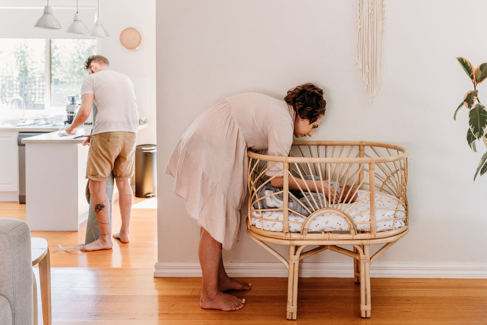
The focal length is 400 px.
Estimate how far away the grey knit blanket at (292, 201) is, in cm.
183.0
